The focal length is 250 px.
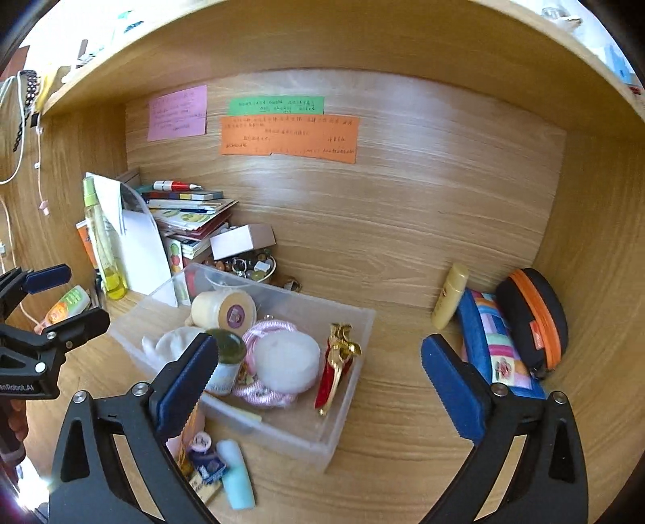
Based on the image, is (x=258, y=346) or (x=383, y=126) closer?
(x=258, y=346)

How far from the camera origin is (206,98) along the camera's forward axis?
0.299 metres

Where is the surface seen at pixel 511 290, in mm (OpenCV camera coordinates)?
(264, 32, 264)

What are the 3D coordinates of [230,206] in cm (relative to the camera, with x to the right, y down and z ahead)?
(-13.8, -9.6, 36.7)

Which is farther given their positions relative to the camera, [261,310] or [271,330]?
[261,310]

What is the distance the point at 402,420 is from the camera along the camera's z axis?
0.733 feet

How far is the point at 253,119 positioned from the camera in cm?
30.8

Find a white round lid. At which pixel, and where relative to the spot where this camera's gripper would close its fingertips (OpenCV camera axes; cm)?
(286, 358), offset (-3.2, 5.1, 9.7)

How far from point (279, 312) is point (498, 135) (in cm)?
38.1

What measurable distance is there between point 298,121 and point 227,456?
0.397m

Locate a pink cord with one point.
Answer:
(266, 398)

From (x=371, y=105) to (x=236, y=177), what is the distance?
0.756ft

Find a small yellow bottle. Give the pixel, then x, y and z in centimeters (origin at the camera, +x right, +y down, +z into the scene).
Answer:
[449,302], at (18.7, 5.1, 32.0)

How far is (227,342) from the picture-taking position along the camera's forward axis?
0.646ft

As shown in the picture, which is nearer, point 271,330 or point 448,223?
point 271,330

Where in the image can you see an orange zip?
(543, 317)

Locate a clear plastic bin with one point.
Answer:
(354, 379)

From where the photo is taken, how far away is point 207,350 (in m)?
0.091

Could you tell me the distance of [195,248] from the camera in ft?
1.043

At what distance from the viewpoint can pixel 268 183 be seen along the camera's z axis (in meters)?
0.356

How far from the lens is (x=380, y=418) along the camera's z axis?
0.226m

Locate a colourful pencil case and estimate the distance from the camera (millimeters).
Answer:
(495, 347), 229 millimeters

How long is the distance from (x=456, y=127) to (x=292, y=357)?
339 millimetres
